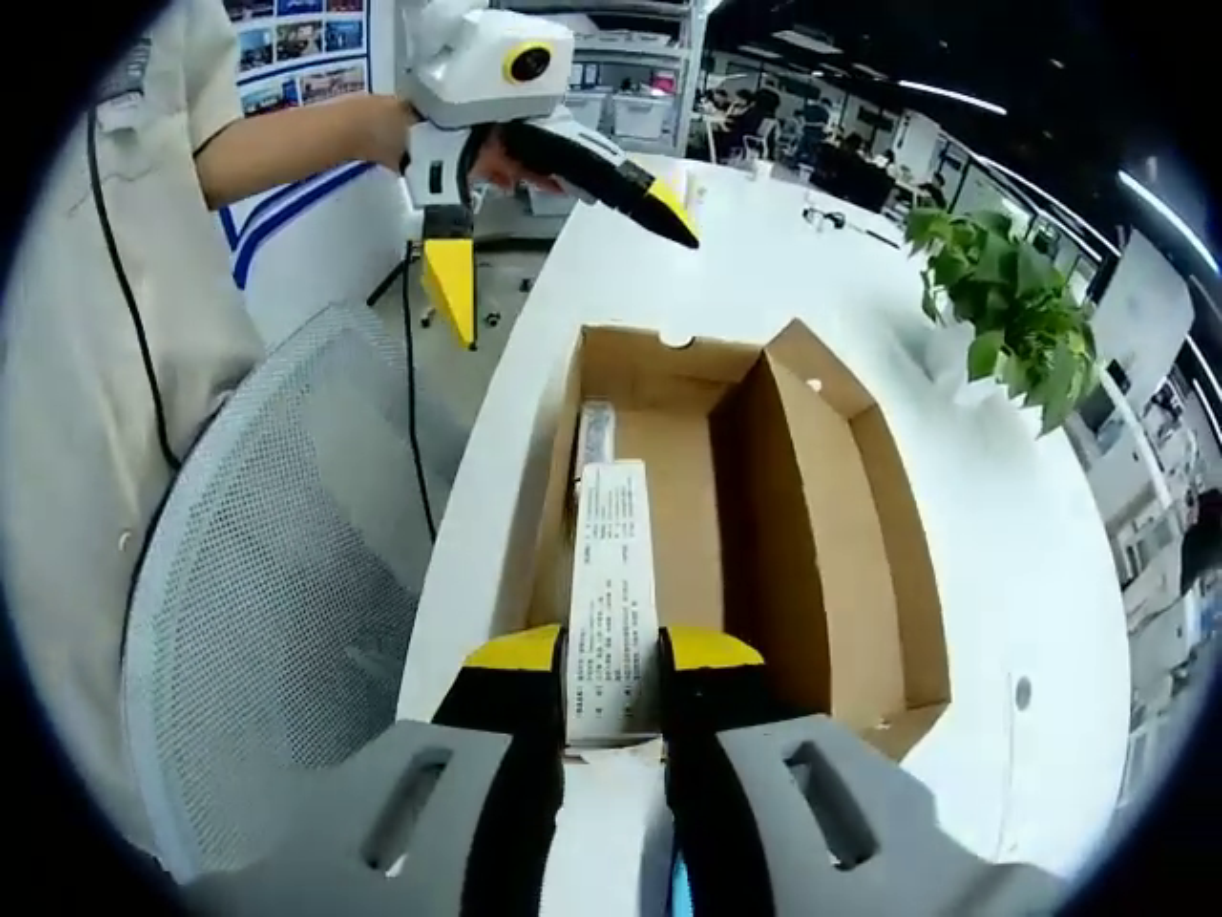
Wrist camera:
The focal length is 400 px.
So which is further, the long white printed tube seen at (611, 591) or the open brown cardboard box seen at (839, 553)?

open brown cardboard box

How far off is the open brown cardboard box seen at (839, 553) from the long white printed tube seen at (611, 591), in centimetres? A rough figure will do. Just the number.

17

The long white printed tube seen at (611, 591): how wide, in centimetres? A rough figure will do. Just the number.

3

